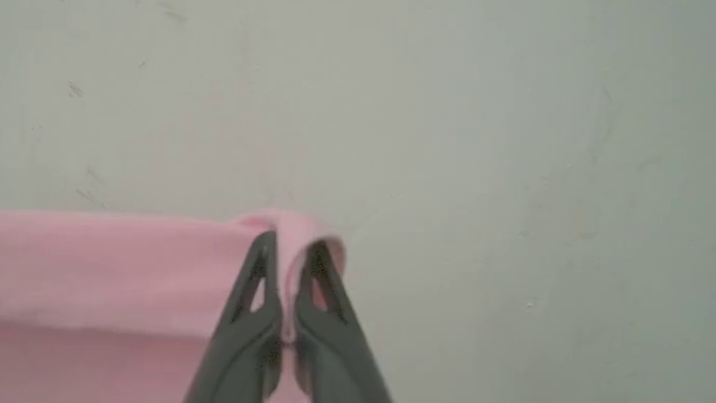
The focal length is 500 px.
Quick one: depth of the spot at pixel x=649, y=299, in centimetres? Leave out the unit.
36.6

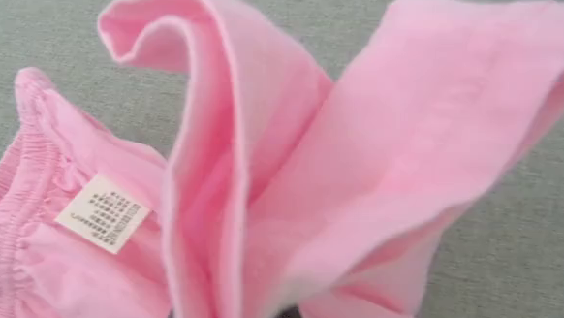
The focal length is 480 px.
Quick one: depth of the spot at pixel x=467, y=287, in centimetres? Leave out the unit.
19.8

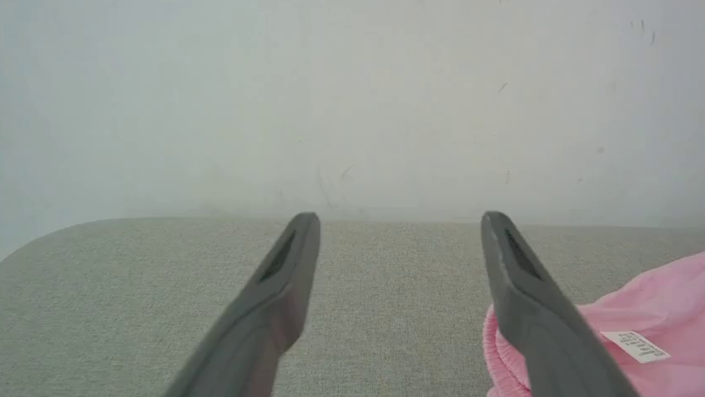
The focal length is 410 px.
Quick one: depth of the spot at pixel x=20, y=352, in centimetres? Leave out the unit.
30.8

